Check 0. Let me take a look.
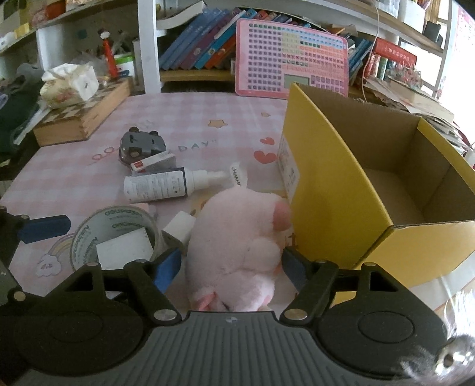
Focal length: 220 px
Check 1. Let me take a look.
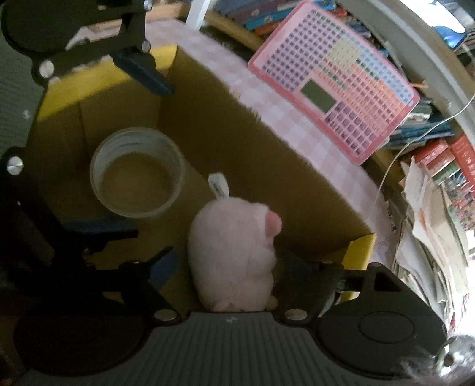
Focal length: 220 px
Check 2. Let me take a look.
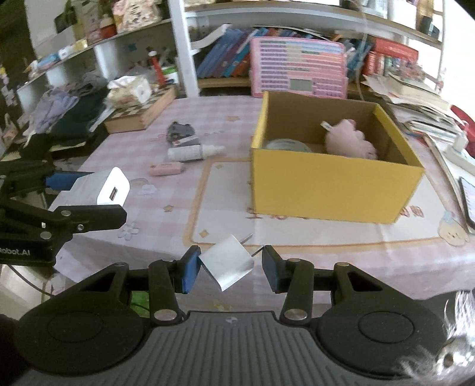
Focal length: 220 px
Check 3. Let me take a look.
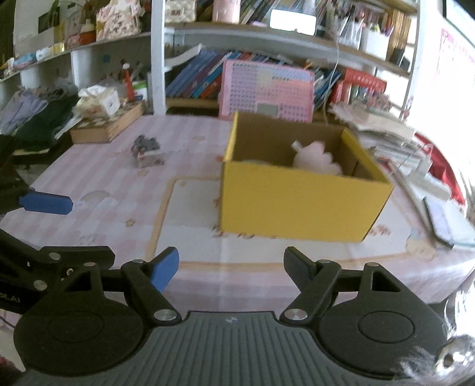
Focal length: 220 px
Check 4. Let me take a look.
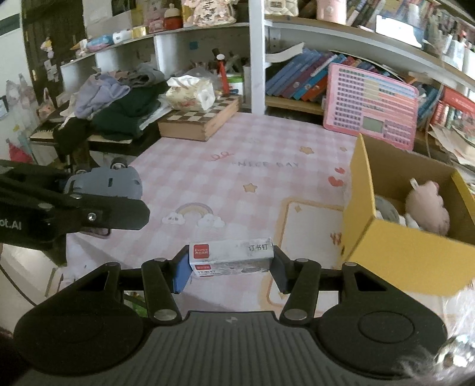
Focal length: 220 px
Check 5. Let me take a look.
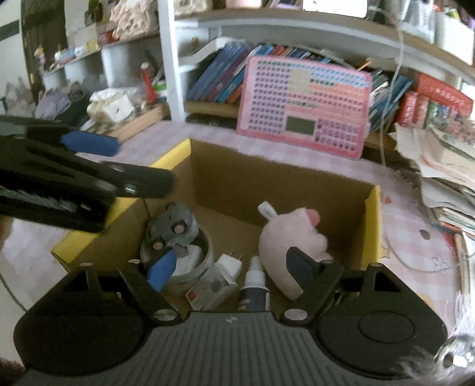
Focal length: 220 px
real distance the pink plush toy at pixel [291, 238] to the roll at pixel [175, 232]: 11.8 cm.
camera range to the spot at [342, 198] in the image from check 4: 37.9 cm.
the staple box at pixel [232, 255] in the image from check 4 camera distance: 12.4 cm.
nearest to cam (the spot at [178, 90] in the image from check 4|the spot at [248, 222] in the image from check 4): The spot at [248, 222] in the image from check 4.
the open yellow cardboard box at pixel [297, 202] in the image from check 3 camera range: 27.7 cm.
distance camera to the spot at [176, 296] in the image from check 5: 23.6 cm.
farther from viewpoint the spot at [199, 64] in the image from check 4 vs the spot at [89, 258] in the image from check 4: The spot at [199, 64] in the image from check 4.
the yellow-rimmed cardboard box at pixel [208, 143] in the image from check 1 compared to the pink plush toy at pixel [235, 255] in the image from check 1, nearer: The pink plush toy.
